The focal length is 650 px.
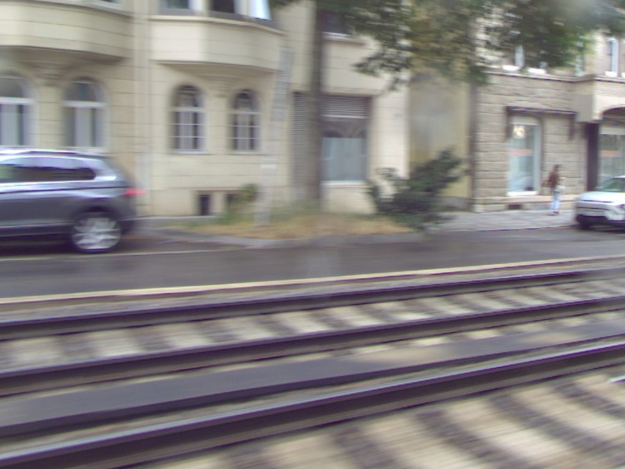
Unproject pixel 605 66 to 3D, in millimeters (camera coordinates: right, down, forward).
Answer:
(10693, -5890, 23307)

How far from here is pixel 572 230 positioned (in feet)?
55.7

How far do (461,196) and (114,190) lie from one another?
13888 mm

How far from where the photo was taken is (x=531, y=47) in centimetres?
1381

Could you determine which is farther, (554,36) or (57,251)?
(554,36)

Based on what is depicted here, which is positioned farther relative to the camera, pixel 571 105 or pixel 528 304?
pixel 571 105

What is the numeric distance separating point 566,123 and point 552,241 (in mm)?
11175

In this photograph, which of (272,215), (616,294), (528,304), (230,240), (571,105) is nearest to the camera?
(528,304)

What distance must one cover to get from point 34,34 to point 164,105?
338 centimetres

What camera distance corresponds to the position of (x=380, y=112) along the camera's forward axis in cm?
1919

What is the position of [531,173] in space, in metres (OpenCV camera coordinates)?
(7.88, -2.11, 23.23)

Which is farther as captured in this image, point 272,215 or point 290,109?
point 290,109

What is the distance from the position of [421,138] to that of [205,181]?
33.3ft

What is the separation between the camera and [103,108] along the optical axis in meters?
15.2

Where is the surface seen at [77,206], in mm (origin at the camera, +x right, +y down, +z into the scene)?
(-3871, -448, 10650)

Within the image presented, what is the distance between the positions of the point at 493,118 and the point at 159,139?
11.5m

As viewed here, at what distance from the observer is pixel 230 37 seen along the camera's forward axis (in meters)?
16.0

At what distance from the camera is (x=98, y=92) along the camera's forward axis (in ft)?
50.1

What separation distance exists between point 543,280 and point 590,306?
6.15ft

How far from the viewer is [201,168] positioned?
16.5 meters

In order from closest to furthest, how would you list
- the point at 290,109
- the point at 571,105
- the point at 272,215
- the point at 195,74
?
the point at 272,215
the point at 195,74
the point at 290,109
the point at 571,105

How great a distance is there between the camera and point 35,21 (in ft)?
44.7

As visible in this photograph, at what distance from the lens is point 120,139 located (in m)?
15.4
